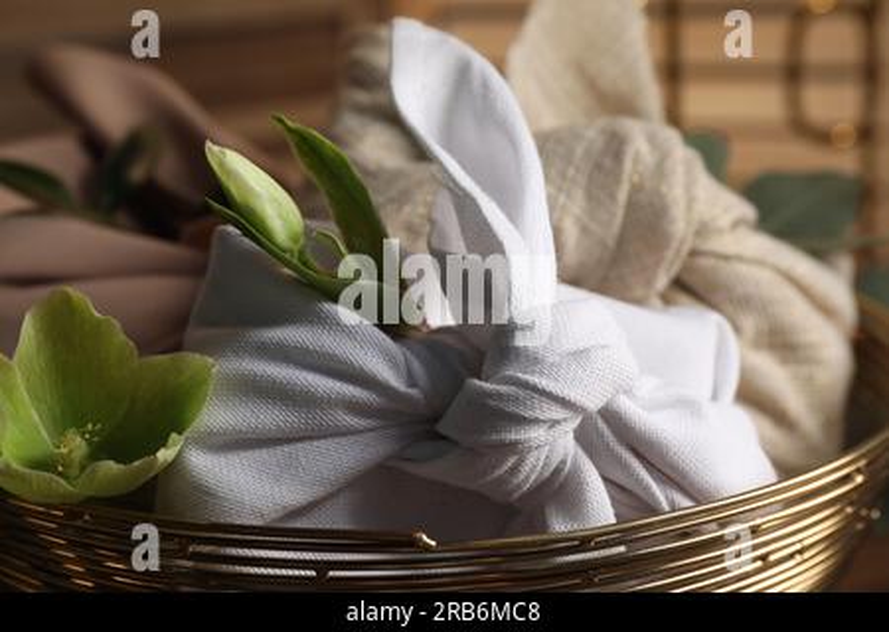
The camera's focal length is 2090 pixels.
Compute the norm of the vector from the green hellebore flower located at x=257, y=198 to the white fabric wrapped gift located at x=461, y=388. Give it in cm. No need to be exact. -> Around 8 centimeters
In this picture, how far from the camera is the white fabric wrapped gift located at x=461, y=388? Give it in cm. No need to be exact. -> Around 59 centimeters
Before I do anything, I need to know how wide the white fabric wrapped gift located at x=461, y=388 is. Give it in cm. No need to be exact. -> Around 15 centimeters
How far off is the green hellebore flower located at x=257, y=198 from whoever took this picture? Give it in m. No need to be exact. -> Around 0.58 meters
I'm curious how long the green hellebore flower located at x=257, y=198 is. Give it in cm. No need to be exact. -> Around 4 centimeters
